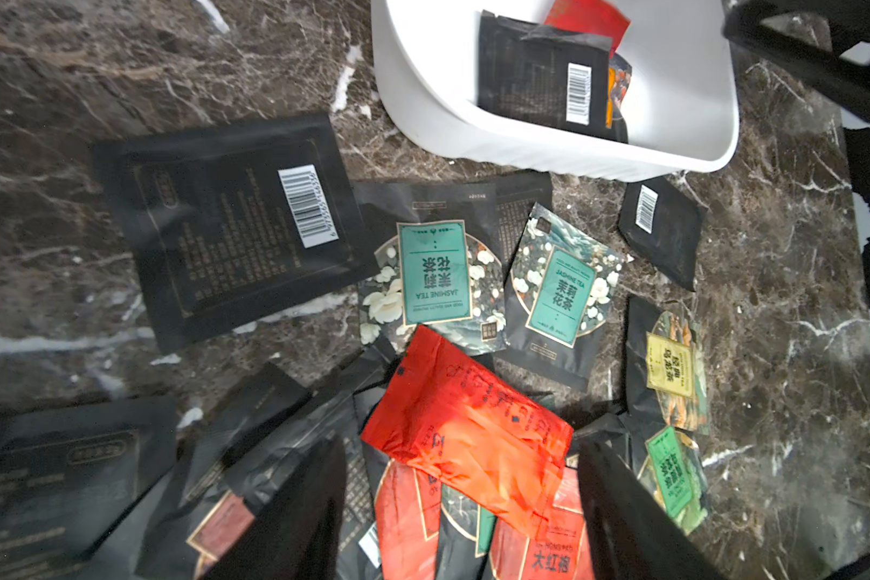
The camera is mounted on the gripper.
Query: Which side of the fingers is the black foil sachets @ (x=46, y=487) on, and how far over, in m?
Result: left by 0.137 meters
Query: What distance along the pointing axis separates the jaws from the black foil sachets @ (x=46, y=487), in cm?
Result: about 1.0 centimeters
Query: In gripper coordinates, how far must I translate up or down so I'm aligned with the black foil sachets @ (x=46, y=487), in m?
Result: down by 0.028 meters
